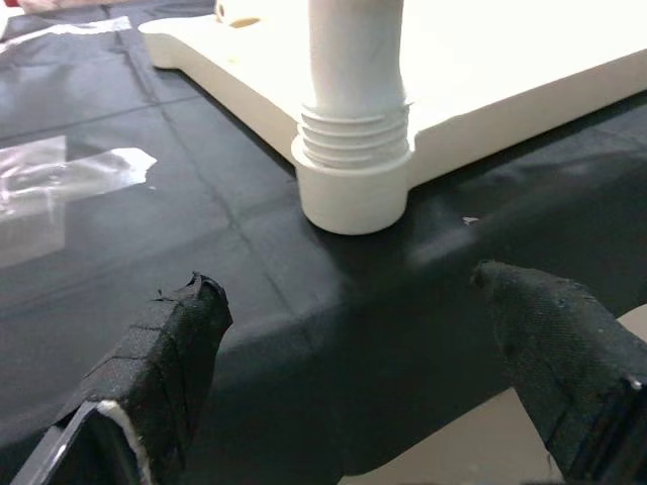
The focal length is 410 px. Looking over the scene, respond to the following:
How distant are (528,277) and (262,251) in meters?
0.129

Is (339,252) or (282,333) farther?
(339,252)

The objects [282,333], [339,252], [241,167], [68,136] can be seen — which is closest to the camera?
[282,333]

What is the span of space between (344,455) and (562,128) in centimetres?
23.6

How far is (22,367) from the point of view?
0.150m

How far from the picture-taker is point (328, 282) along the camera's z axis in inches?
6.91

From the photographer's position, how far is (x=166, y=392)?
0.070 m

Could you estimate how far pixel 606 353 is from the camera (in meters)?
0.065

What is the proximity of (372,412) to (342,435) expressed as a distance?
0.017m

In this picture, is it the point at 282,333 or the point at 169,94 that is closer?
the point at 282,333

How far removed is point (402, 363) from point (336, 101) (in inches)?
4.46

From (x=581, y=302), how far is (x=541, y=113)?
20.2 centimetres

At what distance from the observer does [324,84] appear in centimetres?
15.5

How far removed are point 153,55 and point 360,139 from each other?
0.355 m

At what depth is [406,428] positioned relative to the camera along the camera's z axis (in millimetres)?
197

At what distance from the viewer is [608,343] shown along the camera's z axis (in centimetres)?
6.6

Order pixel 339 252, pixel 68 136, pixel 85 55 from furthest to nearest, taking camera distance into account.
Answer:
pixel 85 55 → pixel 68 136 → pixel 339 252

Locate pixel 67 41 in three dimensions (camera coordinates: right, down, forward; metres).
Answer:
(-0.333, -0.267, 0.526)

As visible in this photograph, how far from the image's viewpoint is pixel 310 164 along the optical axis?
0.176 m

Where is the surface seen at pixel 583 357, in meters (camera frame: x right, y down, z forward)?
(0.043, 0.018, 0.069)

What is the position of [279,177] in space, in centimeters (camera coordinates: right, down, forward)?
(-2.7, -4.2, 24.5)

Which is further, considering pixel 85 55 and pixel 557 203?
pixel 85 55

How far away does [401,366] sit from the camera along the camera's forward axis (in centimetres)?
18.1
